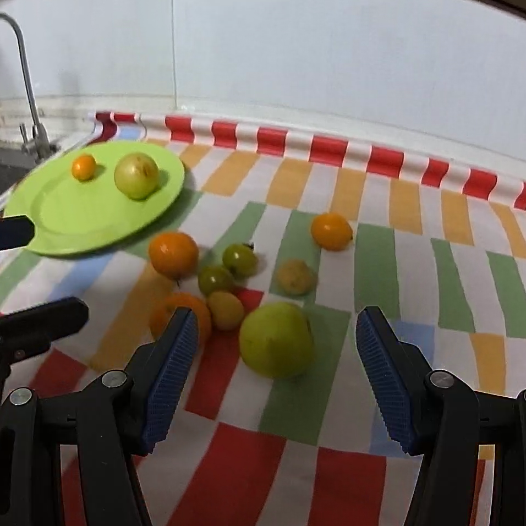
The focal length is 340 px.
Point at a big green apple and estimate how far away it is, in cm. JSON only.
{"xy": [277, 340], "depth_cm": 18.5}
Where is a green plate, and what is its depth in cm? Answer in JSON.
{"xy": [64, 223], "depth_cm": 30.7}
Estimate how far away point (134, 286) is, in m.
0.26
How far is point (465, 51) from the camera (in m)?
0.32
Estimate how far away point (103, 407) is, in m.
0.06
